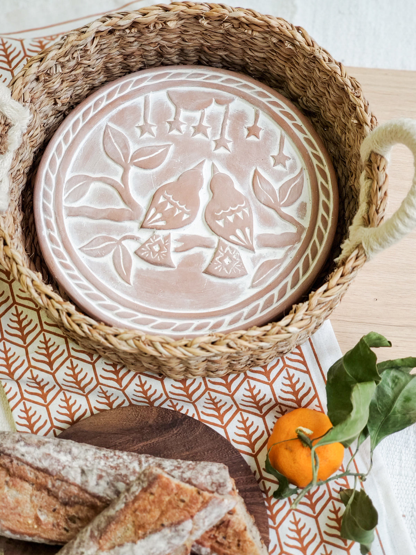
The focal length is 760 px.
Q1. Looking at the terracotta bread warming dish @ 185,201, how wide is it?
Options: 24.0 centimeters | 11.8 centimeters
A1. 24.0 centimeters

Q2. how big is the green citrus leaf @ 348,383 lengthwise
Options: 8.3 centimeters | 4.2 centimeters
A2. 8.3 centimeters

Q3. So how far away from us is the tangerine @ 299,452 in this picture?
Options: 55.1 centimeters | 32.2 centimeters
A3. 55.1 centimeters

Q4. How far should the jaws open to grab the tangerine @ 299,452?
Options: 3.3 centimeters | 2.0 centimeters | 5.5 centimeters
A4. 5.5 centimeters

